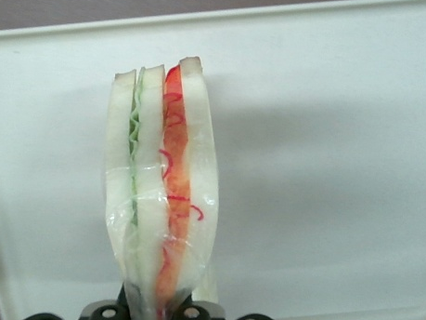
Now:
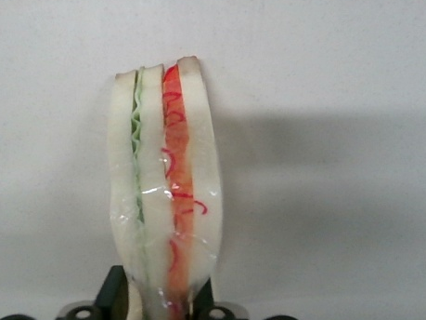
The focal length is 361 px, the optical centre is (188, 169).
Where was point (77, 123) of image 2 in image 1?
hidden
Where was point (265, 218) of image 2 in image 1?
[286, 202]
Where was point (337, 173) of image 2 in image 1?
[341, 163]
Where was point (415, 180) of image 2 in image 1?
[401, 166]
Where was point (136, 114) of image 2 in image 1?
moved
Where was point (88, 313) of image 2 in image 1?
on the gripper
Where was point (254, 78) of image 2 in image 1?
[275, 92]
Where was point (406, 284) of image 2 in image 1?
[398, 248]
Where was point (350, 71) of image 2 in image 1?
[349, 83]
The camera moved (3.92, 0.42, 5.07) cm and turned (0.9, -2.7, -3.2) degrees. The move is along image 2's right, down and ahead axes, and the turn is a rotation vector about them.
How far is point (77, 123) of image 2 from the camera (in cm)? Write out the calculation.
Match in image 1: hidden, so can't triangulate
Depth by eye ≈ 21.0 cm
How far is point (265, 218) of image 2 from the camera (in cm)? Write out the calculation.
Match in image 1: (286, 202)
Lens distortion: small
Without the rotation = (286, 202) rotated by (-0.9, 2.7, 3.2) degrees = (302, 214)
Parallax in x = 302 − 265 = 37 px
Pixels from centre = 302 − 188 = 114 px
Depth = (focal length × move right − pixels from centre × move ahead) / parallax = (361 × 3.92 − 114 × 5.07) / 37 = (1415.12 − 577.98) / 37 = 837.14 / 37 = 22.6 cm
